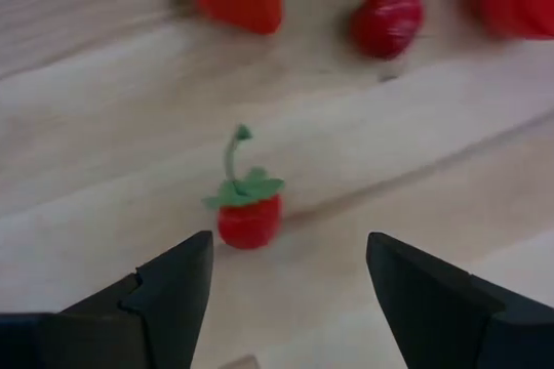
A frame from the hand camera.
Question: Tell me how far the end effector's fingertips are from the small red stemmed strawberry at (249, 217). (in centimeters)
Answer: 1.8 centimetres.

